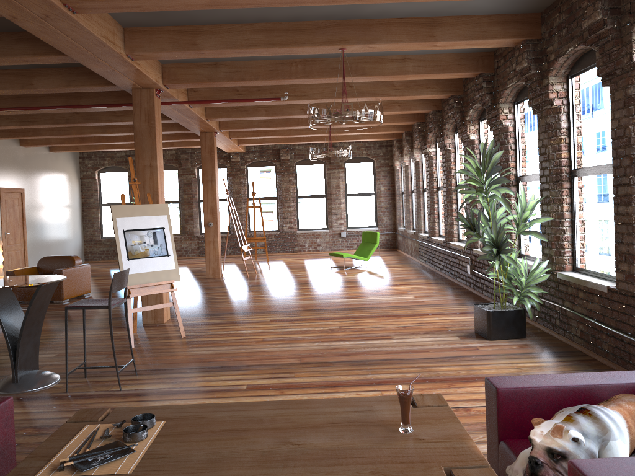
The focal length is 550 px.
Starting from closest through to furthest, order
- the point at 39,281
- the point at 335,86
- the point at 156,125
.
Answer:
the point at 39,281 → the point at 156,125 → the point at 335,86

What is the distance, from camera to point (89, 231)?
16372 mm

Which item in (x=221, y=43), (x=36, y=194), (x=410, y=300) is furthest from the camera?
(x=36, y=194)

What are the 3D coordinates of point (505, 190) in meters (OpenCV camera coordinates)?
(1.91, -0.23, 5.61)

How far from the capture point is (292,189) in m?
16.4

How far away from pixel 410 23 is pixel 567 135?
77.8 inches

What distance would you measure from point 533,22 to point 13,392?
19.8 ft

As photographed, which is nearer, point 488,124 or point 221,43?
point 221,43

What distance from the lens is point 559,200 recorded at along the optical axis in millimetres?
5688

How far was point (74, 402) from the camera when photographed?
14.2ft

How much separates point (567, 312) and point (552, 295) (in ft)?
1.21

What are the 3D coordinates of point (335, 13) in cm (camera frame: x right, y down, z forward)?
(18, -200, 550)

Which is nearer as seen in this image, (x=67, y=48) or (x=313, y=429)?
(x=313, y=429)

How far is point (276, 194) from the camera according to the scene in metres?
16.6

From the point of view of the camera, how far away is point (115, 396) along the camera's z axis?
443 centimetres

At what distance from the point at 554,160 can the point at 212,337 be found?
422cm

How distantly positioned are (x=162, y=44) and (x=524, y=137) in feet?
14.6

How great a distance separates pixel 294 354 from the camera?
5.48 metres

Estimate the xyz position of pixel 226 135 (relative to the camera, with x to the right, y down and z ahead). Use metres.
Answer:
(-2.08, -1.76, 12.49)

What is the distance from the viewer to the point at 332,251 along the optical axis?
16452 millimetres

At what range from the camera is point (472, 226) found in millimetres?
5881

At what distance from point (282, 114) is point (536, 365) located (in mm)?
6677

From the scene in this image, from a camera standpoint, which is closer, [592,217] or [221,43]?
[592,217]
